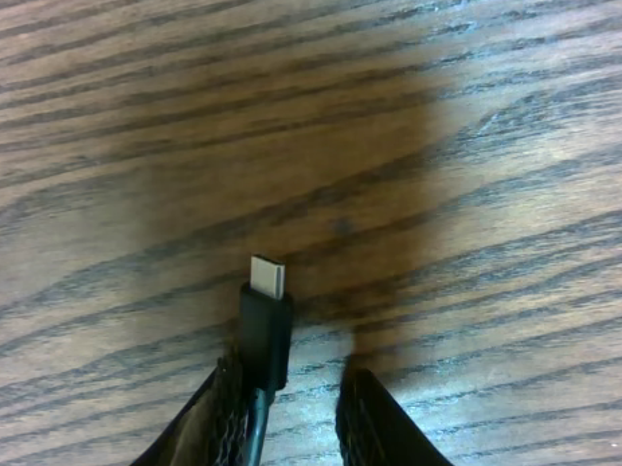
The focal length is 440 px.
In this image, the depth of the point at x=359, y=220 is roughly 0.086 meters.
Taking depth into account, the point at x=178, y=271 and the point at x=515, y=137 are 0.071 meters apart.
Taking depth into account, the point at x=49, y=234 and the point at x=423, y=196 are 0.079 meters apart.
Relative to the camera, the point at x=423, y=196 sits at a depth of 0.084 meters.
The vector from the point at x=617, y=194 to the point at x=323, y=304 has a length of 0.059 meters.
